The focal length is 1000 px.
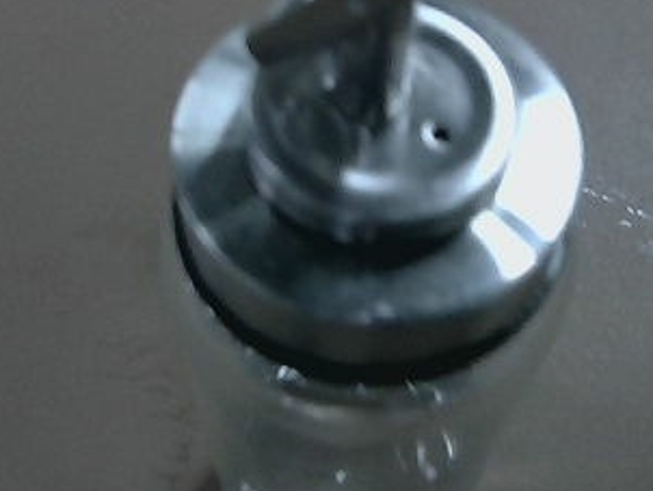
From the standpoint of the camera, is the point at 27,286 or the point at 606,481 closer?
the point at 606,481

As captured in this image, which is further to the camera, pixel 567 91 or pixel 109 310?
pixel 567 91

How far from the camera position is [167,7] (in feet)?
1.10

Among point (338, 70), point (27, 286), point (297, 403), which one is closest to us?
point (338, 70)

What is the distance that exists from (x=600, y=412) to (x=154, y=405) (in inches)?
4.76

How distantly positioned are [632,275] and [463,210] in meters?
0.18

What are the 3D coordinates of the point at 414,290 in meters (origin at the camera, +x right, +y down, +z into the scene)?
(0.011, 0.006, 0.131)

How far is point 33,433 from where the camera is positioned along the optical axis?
0.890ft

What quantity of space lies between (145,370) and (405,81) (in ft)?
0.57

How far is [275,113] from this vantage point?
128mm

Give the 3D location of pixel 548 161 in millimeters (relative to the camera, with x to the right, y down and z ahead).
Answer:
(31, -12, 137)

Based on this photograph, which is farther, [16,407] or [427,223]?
[16,407]

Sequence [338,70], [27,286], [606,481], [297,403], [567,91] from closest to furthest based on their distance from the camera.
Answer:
[338,70], [297,403], [606,481], [27,286], [567,91]

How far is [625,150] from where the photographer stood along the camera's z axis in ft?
1.03

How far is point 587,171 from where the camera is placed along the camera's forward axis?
311 mm

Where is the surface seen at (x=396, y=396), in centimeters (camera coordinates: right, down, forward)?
(1.0, 2.1, 14.4)

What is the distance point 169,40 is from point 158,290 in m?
0.09

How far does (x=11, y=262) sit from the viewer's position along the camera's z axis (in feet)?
0.96

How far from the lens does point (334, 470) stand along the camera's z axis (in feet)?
0.56

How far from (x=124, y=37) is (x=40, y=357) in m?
0.11

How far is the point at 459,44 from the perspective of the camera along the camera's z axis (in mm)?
132

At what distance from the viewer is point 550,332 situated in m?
0.29

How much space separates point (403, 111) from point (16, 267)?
0.634ft
